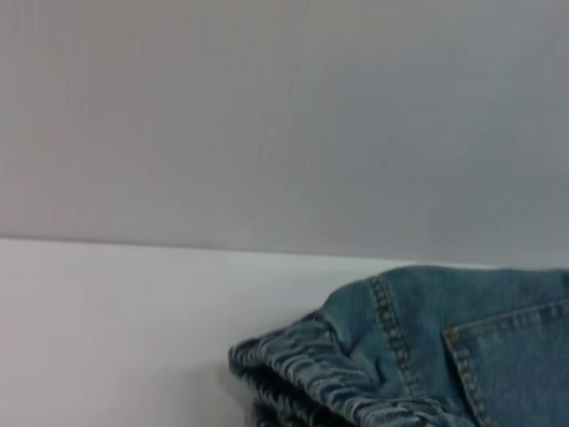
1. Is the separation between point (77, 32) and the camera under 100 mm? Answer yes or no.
No.
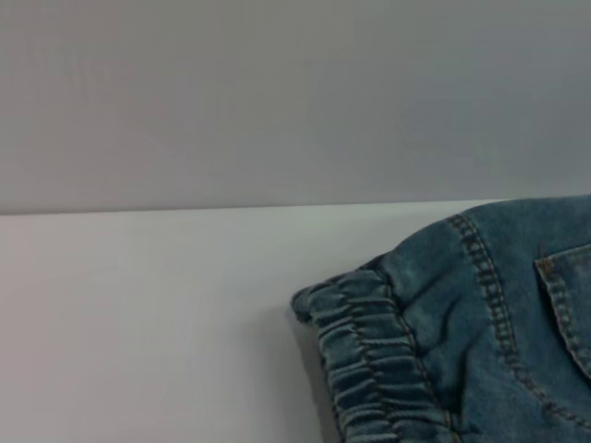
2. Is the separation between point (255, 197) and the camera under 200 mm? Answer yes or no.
No.
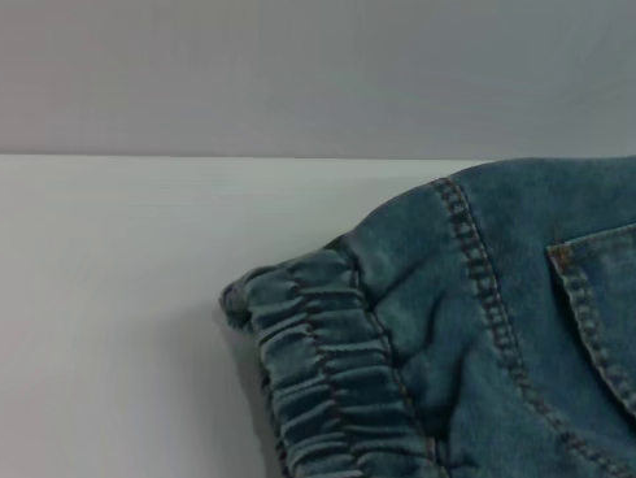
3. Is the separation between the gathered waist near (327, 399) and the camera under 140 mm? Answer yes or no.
No.
